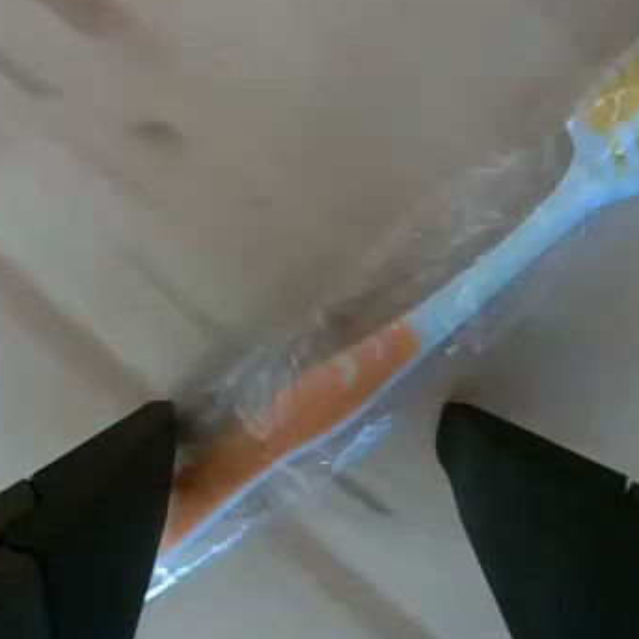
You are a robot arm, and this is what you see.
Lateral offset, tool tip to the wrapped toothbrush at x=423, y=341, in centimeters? right 1.5 centimeters
